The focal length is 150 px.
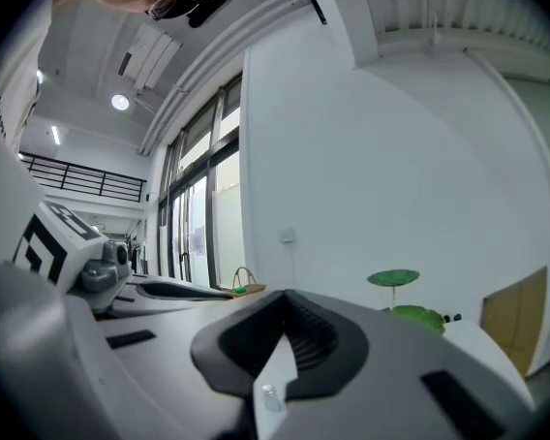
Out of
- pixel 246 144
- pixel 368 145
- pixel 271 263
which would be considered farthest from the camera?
pixel 246 144

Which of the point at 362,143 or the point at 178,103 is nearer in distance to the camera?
the point at 362,143

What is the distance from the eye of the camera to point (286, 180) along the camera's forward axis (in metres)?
0.94

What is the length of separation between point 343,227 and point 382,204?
9.32 inches

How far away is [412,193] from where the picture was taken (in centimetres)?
53.4

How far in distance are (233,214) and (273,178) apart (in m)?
0.89

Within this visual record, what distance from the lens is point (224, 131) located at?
209.9 cm

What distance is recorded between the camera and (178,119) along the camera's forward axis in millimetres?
3052

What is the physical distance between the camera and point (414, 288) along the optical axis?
0.49m

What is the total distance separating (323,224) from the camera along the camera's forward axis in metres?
0.78

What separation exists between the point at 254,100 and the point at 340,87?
2.914 ft

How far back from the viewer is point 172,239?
2715 mm

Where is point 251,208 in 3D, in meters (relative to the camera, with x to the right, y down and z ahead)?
(-0.179, -0.083, 1.091)

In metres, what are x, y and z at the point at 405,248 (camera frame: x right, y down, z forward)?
(0.616, 0.141, 0.541)

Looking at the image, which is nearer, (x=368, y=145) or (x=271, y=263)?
(x=368, y=145)

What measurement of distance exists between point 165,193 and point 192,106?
223.4 centimetres

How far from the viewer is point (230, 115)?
207.7 centimetres

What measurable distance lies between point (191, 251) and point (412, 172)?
277.0cm

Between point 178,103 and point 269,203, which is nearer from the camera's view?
point 269,203

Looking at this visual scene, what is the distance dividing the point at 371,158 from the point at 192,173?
2618mm

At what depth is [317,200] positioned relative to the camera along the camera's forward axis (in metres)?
0.81

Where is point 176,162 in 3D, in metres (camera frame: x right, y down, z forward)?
(-2.404, -1.376, 3.080)

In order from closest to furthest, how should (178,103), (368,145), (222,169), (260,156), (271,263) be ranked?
(368,145) → (271,263) → (260,156) → (222,169) → (178,103)
